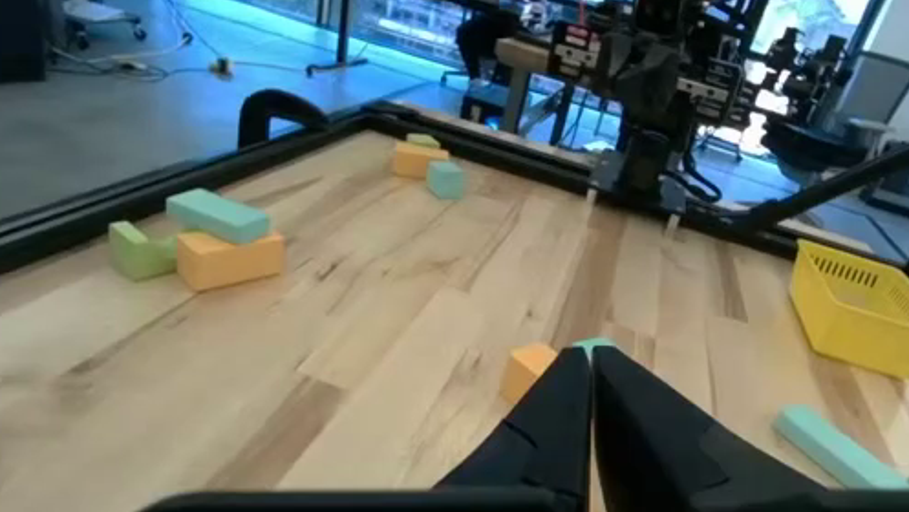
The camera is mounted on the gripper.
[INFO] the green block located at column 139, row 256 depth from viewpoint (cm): 37.6
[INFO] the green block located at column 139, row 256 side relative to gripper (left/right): left
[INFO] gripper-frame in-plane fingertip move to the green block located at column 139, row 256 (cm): 26.4 to the left / 6.4 down
